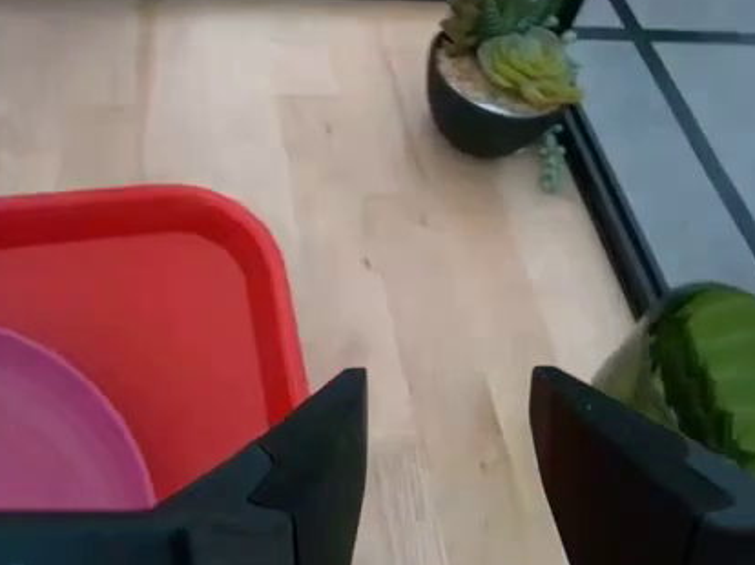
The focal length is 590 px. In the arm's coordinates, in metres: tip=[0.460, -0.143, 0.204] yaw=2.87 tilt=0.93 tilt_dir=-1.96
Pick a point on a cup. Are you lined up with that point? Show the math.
Cup: at (739, 381)
Spot straight below the gripper: (340, 555)
Offset right in the image ≈ 0.170 m
Offset up in the image ≈ 0.066 m
Image right, in the arm's axes = (cos(yaw), sin(yaw)) = (cos(2.87), sin(2.87)) = (-0.963, 0.268)
Image up, in the arm's axes = (-sin(yaw), cos(yaw)) = (-0.268, -0.963)
Move = offset right × image right + offset up × image up = 0.170 × (-0.963, 0.268) + 0.066 × (-0.268, -0.963) = (-0.181, -0.018) m
Goal = tip + move = (0.460, -0.143) + (-0.181, -0.018) = (0.279, -0.161) m
Length of the move = √((-0.181)² + (-0.018)²) = 0.182 m
Lined up (within 0.02 m)? 0.182 ≥ 0.02, so no
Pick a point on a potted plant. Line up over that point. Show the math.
Potted plant: at (506, 59)
Spot straight below the gripper: (340, 555)
Offset right in the image ≈ 0.083 m
Offset up in the image ≈ 0.280 m
Image right, in the arm's axes = (cos(yaw), sin(yaw)) = (cos(2.87), sin(2.87)) = (-0.963, 0.268)
Image up, in the arm's axes = (-sin(yaw), cos(yaw)) = (-0.268, -0.963)
Move = offset right × image right + offset up × image up = 0.083 × (-0.963, 0.268) + 0.280 × (-0.268, -0.963) = (-0.155, -0.247) m
Goal = tip + move = (0.460, -0.143) + (-0.155, -0.247) = (0.305, -0.390) m
Length of the move = √((-0.155)² + (-0.247)²) = 0.292 m
Already lined up (within 0.02 m)? 0.292 ≥ 0.02, so no
